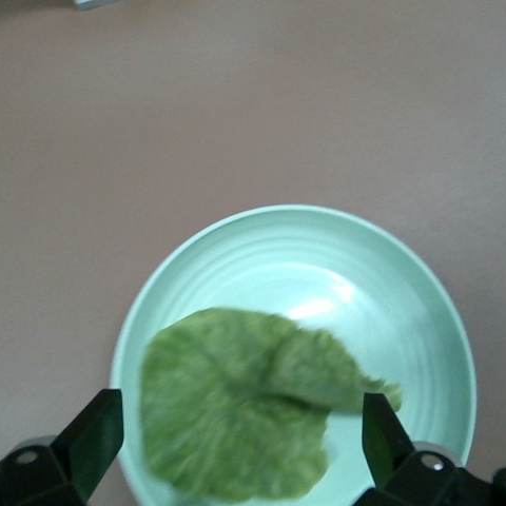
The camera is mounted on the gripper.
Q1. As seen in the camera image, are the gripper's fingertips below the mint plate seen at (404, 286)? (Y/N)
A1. Y

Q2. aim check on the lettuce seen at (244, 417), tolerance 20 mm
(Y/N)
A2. N

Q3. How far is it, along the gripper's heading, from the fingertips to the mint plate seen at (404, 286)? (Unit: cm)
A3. 8.9 cm

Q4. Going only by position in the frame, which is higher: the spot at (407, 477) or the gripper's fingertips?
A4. the gripper's fingertips

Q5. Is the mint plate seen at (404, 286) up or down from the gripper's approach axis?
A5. up

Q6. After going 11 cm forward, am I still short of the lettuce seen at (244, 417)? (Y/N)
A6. N

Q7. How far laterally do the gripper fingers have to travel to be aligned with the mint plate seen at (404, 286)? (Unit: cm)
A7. right by 9.3 cm

